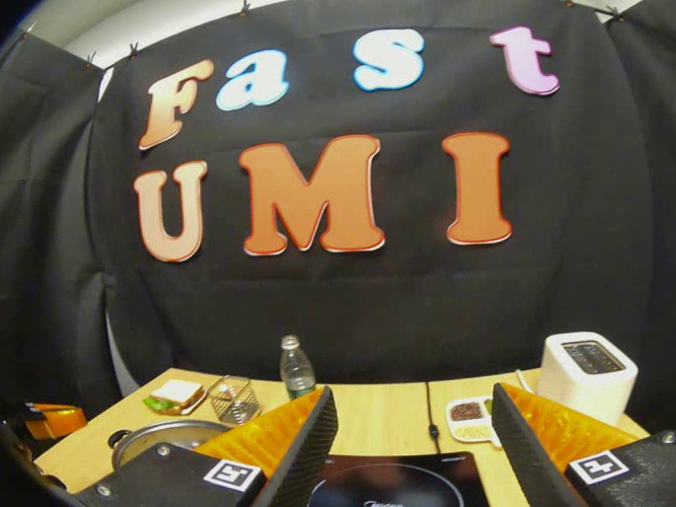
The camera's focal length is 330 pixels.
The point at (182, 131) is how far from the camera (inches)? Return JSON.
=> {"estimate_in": 34.7}
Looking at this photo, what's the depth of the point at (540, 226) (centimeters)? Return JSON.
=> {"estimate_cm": 71.5}
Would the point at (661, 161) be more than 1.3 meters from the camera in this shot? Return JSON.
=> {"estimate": false}
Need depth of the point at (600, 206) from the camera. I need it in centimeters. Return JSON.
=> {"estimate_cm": 66.6}
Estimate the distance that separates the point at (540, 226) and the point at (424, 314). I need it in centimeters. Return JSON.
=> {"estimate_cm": 40.6}
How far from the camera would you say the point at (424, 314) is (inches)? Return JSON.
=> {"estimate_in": 31.4}
